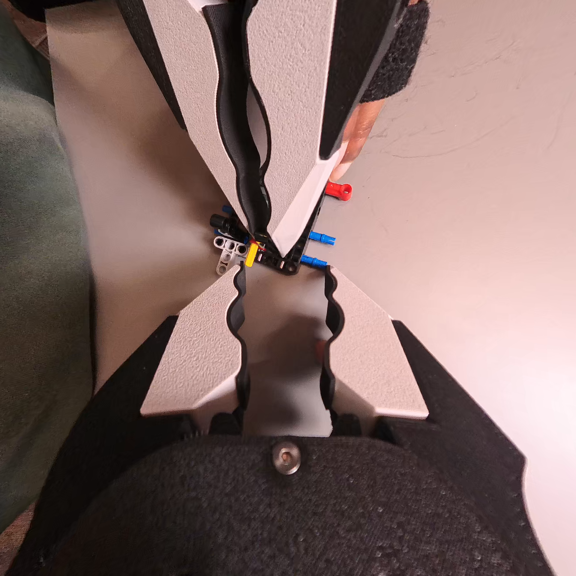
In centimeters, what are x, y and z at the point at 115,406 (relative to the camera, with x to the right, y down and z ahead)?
(-4.5, 3.1, 6.2)

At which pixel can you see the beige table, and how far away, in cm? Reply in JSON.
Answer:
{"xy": [452, 280], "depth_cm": 14.4}

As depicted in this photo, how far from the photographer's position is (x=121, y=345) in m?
0.176

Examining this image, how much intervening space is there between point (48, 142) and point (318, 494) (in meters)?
0.264

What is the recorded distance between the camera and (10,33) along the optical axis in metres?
0.195

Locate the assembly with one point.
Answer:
[280,262]

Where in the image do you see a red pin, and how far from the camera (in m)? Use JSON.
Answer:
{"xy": [339, 190], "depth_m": 0.153}

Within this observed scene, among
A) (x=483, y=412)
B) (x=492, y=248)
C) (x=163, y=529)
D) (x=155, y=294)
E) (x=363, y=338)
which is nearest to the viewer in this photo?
(x=163, y=529)

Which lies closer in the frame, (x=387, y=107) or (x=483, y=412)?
(x=483, y=412)

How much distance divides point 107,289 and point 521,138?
294mm

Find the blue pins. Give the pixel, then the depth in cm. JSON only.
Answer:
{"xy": [313, 260], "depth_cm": 15.3}

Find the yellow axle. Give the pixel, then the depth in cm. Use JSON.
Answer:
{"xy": [250, 254], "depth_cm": 14.5}

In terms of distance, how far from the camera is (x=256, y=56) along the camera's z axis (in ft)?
0.225

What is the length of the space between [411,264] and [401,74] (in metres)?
0.098

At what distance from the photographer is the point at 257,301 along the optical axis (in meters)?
0.163

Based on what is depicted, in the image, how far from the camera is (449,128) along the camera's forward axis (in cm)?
15.3

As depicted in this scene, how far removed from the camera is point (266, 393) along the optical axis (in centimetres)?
15.5

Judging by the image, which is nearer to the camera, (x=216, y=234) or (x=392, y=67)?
(x=392, y=67)

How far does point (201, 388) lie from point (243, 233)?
110 mm

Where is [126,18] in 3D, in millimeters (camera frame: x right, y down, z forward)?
(-53, -89, 80)

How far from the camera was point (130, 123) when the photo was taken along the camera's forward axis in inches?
7.72

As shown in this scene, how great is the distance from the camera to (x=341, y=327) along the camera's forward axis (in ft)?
0.292
